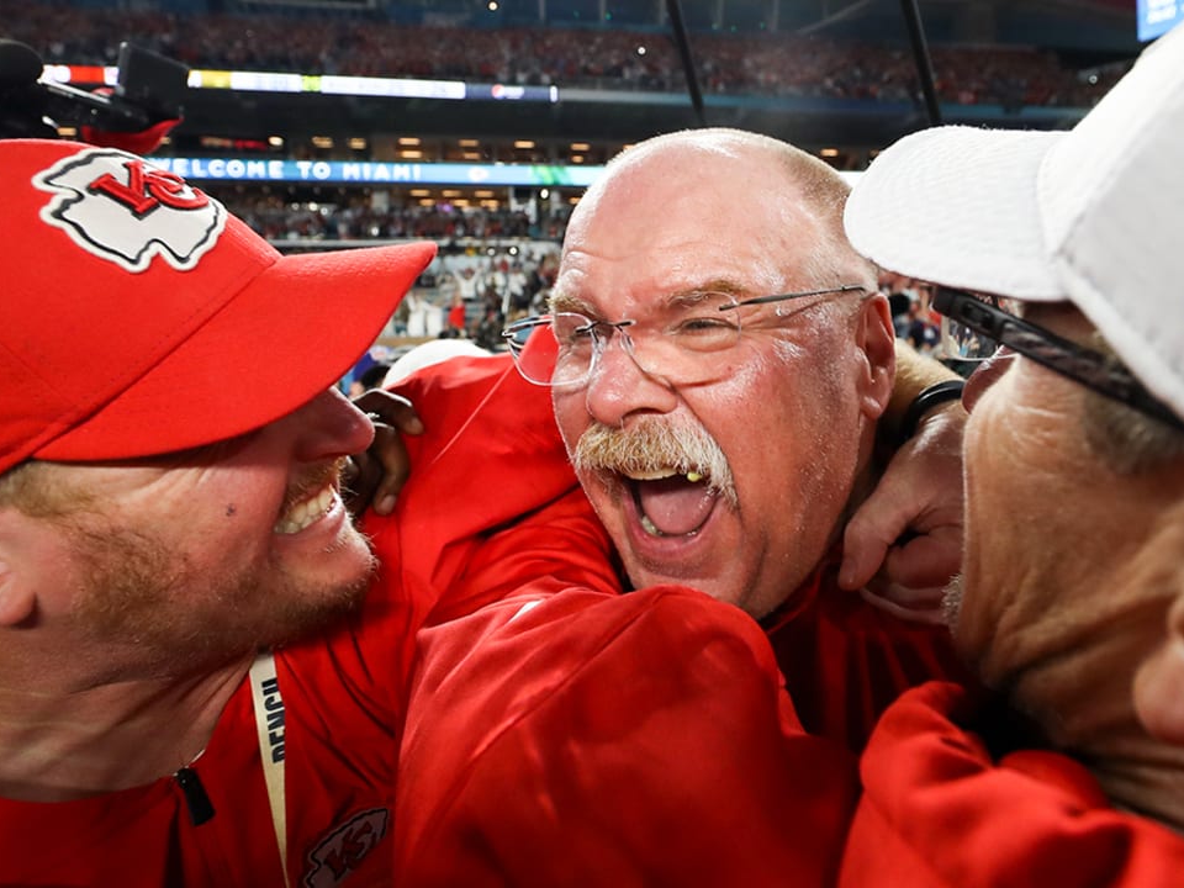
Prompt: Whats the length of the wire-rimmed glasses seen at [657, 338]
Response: 15.2 centimeters.

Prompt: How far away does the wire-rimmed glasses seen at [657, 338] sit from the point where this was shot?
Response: 47.0 centimeters.

